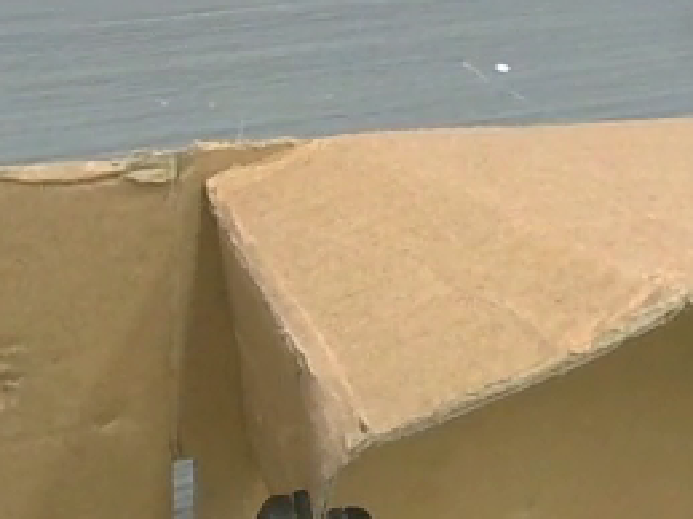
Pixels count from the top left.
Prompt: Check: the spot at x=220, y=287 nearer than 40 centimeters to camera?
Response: Yes.

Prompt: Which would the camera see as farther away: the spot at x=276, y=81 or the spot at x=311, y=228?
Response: spot at x=276, y=81

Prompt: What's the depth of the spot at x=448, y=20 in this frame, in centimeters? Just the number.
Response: 57.6

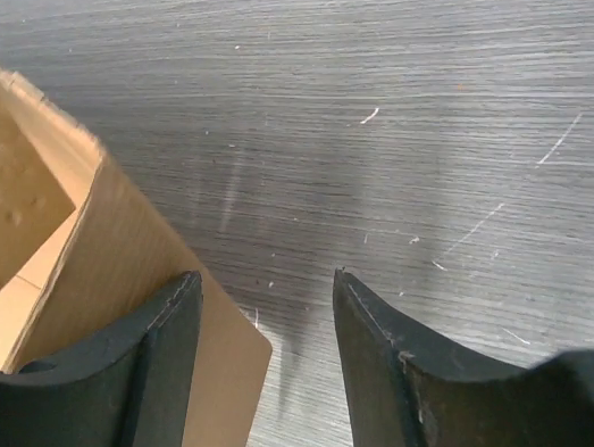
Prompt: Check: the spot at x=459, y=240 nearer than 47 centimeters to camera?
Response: Yes.

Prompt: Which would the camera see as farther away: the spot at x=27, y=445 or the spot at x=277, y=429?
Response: spot at x=277, y=429

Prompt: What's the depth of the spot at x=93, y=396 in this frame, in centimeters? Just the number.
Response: 6.1

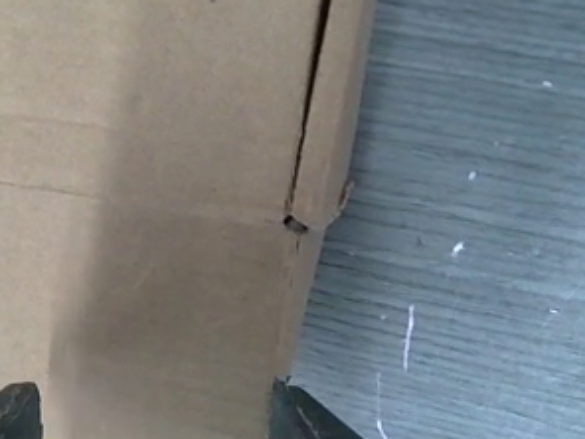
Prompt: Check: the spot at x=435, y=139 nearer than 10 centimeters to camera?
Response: No.

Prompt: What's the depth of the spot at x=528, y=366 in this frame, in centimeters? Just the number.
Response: 19.8

